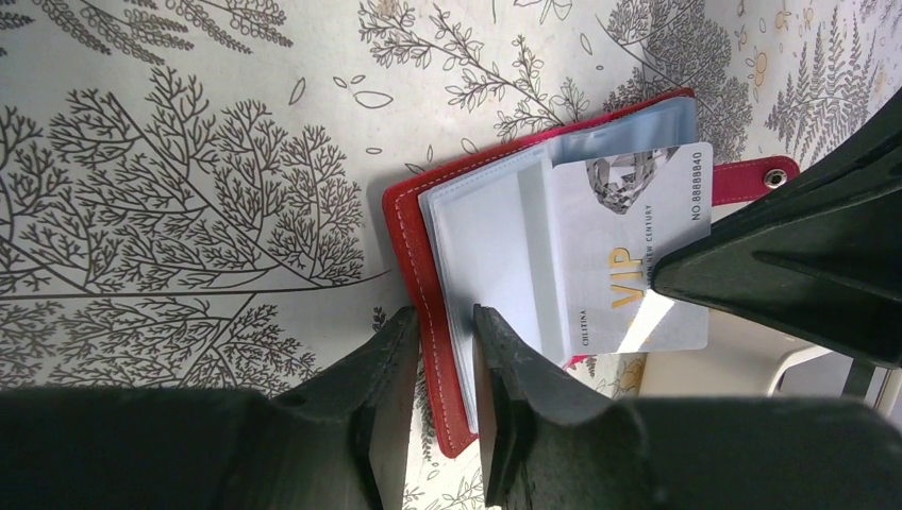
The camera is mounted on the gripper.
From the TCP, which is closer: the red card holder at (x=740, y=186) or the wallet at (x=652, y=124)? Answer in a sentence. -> The fingertips lie closer to one of the red card holder at (x=740, y=186) and the wallet at (x=652, y=124): the wallet.
